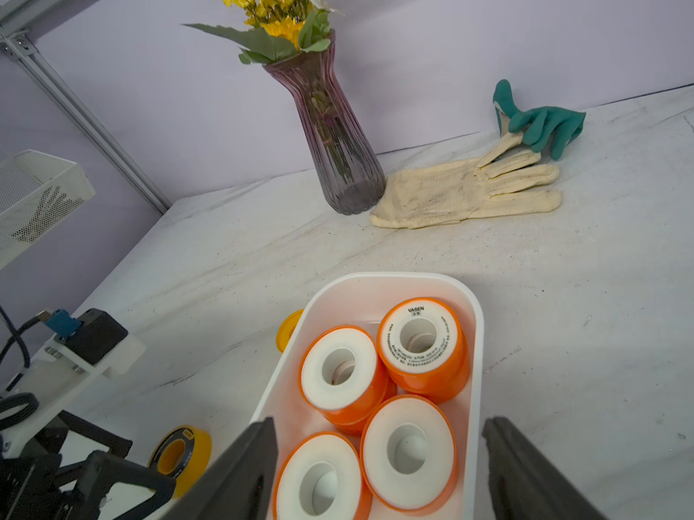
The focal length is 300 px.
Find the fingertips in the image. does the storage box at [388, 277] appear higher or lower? The storage box at [388, 277] is higher in the image.
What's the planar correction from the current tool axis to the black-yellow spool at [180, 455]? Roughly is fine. Aligning the claw with the black-yellow spool at [180, 455] in the gripper's frame takes 19 cm left and 20 cm down.
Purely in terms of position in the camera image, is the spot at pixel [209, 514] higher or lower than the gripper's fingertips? The spot at pixel [209, 514] is lower in the camera image.
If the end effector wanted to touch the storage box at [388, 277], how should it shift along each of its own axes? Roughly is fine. The hand-frame displacement from the fingertips to the storage box at [388, 277] is 1 cm right, 5 cm down and 19 cm forward.
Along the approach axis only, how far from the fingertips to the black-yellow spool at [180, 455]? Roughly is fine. Along the tool axis, the black-yellow spool at [180, 455] sits beyond the tool tip by 12 cm.
